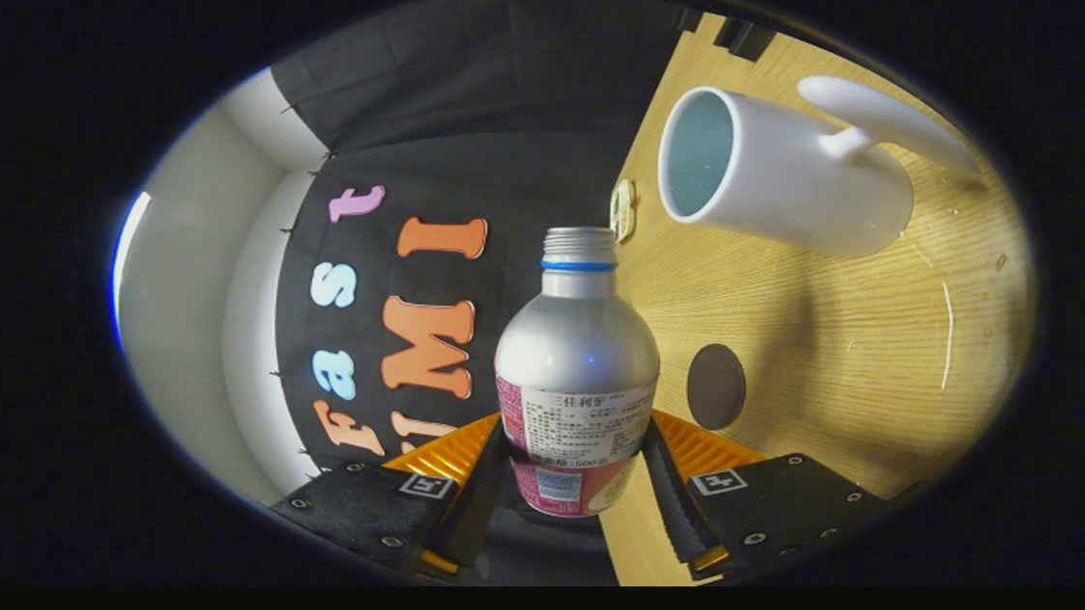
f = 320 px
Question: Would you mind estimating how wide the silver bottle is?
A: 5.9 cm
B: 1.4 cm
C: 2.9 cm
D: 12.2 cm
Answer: A

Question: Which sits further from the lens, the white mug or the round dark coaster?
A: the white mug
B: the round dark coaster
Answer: B

